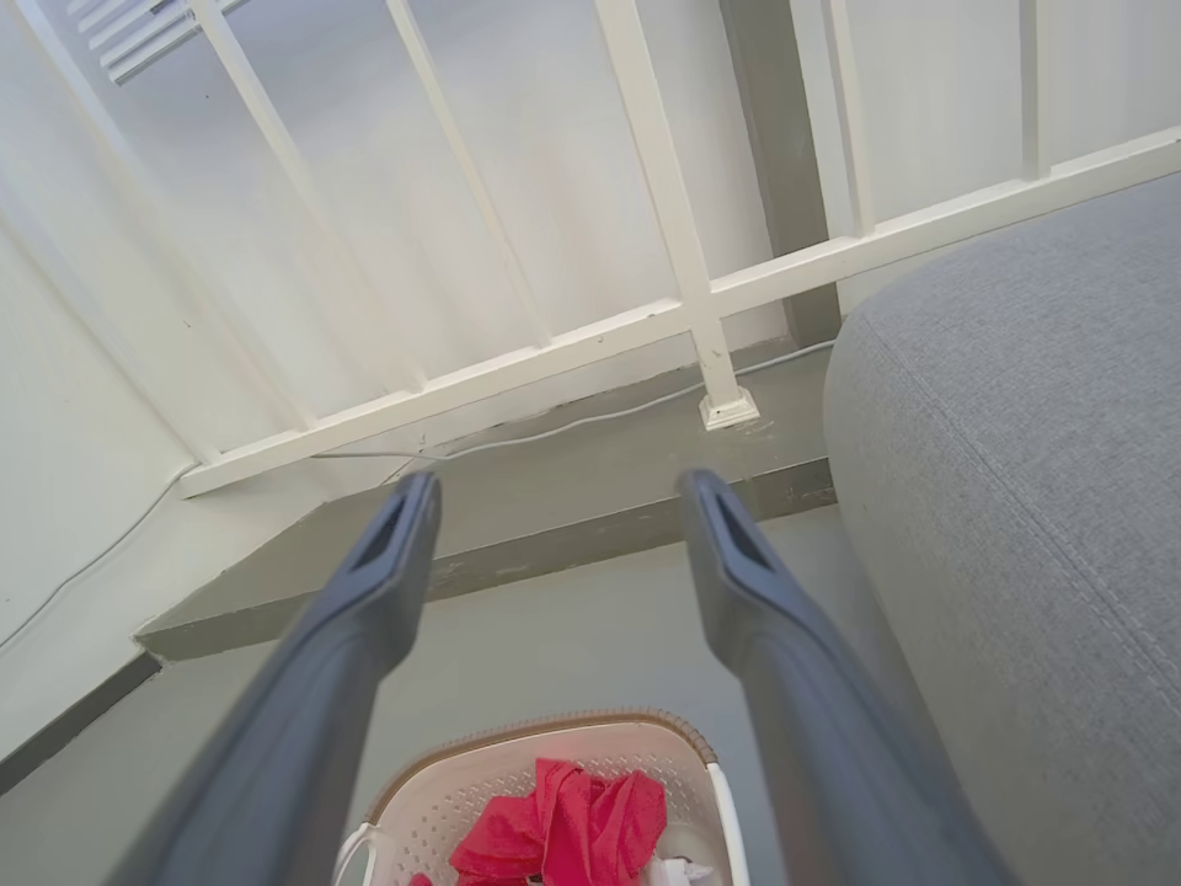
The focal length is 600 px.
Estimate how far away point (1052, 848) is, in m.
0.246
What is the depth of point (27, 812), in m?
0.864
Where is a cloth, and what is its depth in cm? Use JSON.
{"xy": [572, 832], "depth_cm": 41.7}
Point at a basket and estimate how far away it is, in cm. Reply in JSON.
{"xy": [431, 804], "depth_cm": 50.3}
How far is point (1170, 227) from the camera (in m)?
0.332
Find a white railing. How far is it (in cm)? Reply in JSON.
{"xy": [907, 238], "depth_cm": 68.7}
